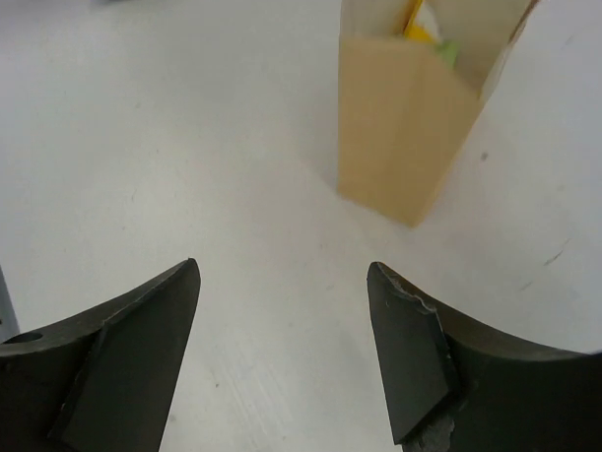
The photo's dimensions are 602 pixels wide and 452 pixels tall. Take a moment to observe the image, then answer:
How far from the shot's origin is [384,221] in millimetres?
365

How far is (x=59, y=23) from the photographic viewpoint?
19.19 inches

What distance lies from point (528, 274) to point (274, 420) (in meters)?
0.254

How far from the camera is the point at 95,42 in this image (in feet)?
1.545

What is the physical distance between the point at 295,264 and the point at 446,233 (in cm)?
14.3

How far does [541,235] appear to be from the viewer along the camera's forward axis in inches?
13.55

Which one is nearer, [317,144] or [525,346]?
[525,346]

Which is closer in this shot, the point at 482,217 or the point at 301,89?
the point at 482,217

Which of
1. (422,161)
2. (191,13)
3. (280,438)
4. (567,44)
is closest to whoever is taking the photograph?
(422,161)

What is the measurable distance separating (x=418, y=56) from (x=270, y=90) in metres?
0.274

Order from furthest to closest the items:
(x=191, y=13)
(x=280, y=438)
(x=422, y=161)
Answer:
1. (x=191, y=13)
2. (x=280, y=438)
3. (x=422, y=161)

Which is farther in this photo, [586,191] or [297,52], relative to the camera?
[297,52]

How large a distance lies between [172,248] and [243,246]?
7.2 cm

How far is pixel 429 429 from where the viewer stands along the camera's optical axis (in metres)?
0.083

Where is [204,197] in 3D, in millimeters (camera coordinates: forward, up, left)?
(393, 29, 98)

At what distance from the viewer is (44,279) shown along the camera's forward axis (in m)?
0.387

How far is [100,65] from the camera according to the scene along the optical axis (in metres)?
0.460

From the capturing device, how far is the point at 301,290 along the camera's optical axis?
35.4 centimetres

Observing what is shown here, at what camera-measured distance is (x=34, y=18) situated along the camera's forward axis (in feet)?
1.623

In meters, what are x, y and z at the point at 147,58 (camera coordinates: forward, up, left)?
(0.455, 0.199, 0.183)

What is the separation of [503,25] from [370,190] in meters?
0.168

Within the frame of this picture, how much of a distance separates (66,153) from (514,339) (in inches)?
18.80

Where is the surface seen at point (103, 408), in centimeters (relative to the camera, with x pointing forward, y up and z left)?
(7.8, -3.8, 4.1)
